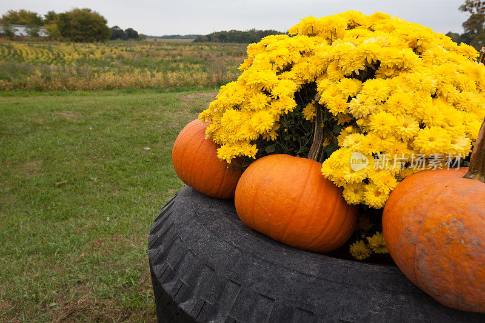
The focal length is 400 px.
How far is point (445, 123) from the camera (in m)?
0.79
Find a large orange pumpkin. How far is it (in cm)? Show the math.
Pixel: (294, 203)
Edges: (240, 177), (352, 232)
Size in pixels = √((352 - 240)² + (232 - 177)²) = 125 px
Physical size ≈ 25.0 cm
Distance = focal length · physical size / size in pixels = 400 · 25.0 / 125 = 80.0 cm
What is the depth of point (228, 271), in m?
0.79
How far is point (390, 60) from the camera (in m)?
0.80
